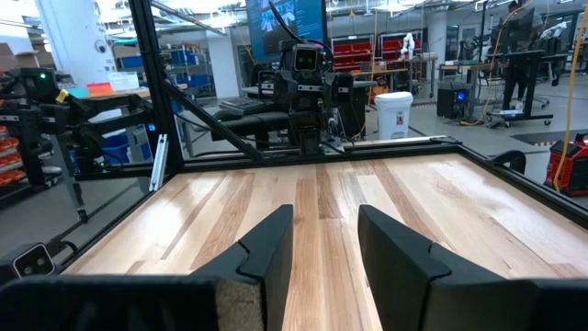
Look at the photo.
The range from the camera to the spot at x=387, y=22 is 4463 millimetres.
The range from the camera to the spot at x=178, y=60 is 4100 millimetres.
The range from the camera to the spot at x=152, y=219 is 512 millimetres.
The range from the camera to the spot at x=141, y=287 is 35 millimetres.
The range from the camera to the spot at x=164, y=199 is 583 millimetres.
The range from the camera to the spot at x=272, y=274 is 70 millimetres.
